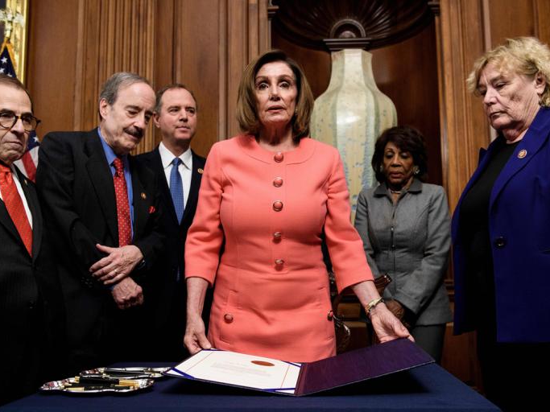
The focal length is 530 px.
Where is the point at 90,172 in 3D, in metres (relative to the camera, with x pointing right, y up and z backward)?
(-0.73, 0.13, -2.11)

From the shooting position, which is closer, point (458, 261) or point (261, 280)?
point (261, 280)

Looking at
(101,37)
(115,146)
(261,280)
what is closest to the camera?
(261,280)

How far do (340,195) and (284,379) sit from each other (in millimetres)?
693

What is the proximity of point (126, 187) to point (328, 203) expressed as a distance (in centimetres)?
101

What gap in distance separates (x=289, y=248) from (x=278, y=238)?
4 cm

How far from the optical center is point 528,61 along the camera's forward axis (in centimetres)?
192

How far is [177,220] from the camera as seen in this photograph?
8.46 feet

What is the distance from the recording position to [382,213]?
115 inches

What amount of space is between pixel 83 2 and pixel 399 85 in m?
2.58

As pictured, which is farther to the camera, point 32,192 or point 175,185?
point 175,185

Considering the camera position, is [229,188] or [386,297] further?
[386,297]

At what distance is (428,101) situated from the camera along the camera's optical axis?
4.38 metres

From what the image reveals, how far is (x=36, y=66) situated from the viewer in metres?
3.81

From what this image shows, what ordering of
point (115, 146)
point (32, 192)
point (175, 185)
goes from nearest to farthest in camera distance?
point (32, 192)
point (115, 146)
point (175, 185)

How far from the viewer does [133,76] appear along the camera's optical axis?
92.3 inches

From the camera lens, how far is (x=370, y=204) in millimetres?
2982

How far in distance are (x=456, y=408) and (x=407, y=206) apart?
2086mm

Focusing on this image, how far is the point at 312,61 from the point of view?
463cm

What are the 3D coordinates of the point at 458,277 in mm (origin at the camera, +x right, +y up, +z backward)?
(695, -270, -2023)

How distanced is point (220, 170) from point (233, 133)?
86.7 inches

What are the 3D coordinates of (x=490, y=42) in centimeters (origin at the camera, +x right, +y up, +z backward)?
(151, 115, -375)

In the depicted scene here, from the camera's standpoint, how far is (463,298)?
199 cm
